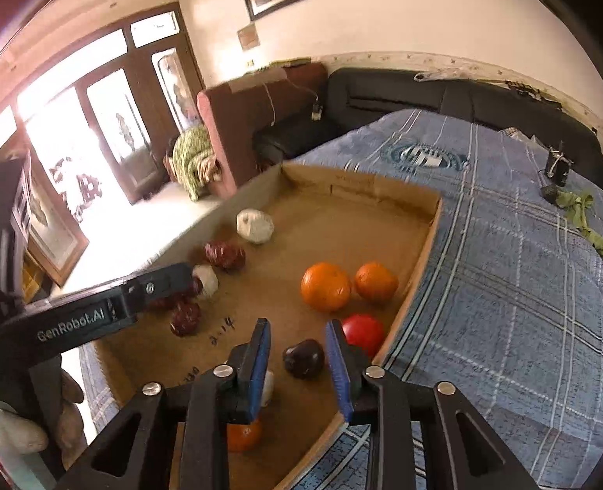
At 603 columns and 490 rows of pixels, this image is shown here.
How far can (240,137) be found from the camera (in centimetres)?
132.4

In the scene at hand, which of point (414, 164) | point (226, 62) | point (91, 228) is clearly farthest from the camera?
point (91, 228)

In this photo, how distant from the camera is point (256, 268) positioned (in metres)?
0.210

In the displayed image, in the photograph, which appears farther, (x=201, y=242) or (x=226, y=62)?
(x=226, y=62)

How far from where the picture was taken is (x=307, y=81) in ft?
4.503

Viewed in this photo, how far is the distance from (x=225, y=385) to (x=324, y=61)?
2.016 metres

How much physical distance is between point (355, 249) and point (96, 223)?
3678 mm

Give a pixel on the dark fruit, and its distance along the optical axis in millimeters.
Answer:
[304,359], 128 millimeters

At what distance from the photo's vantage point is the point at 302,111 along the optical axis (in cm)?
144.1

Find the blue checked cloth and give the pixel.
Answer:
[514,287]

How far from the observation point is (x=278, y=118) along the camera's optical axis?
138.8 cm

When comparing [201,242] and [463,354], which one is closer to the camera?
[463,354]

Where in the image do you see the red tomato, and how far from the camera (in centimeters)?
(364, 332), 12.7 centimeters

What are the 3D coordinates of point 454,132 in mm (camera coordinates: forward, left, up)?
(410, -339, 256)

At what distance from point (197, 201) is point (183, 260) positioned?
2006 mm

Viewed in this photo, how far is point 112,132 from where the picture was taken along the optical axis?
1.997 m

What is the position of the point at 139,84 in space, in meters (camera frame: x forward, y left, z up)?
(1.951, 1.953, 2.041)

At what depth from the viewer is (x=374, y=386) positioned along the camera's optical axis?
2.42 inches

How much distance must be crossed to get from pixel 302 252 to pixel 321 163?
0.607 feet

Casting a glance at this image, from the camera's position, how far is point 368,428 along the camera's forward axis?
109mm
